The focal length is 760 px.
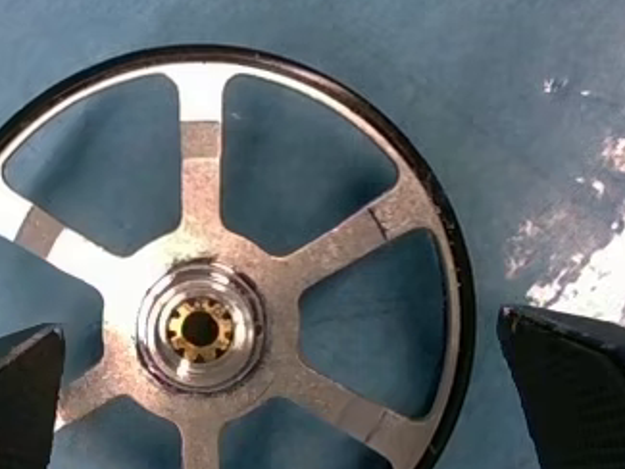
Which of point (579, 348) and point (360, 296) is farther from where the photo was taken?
point (360, 296)

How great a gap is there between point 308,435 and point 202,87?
0.06 m

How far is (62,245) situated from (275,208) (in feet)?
0.13

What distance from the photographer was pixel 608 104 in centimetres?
12.9

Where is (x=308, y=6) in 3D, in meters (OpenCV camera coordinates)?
(-0.001, -0.041, 0.136)

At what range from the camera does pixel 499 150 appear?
0.13 m

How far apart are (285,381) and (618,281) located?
0.182 ft

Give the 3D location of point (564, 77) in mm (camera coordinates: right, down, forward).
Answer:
(41, -26, 130)

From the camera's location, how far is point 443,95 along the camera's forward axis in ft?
0.43

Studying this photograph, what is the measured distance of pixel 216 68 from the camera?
0.11 meters

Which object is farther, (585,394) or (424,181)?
(424,181)

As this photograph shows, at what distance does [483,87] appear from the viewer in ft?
0.43

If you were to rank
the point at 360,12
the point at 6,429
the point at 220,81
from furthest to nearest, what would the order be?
the point at 360,12
the point at 220,81
the point at 6,429

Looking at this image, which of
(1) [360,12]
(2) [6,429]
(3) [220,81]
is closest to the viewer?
(2) [6,429]

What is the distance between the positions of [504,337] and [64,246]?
6.6 centimetres

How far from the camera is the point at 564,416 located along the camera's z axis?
9.3 centimetres

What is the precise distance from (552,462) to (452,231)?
0.04 meters

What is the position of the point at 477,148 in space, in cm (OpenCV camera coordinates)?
(2.7, -1.4, 13.0)

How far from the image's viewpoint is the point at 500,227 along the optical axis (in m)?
0.13

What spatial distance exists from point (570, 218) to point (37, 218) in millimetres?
84

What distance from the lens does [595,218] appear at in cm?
12.8

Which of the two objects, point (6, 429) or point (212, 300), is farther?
point (212, 300)

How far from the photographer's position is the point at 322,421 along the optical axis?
5.10 inches
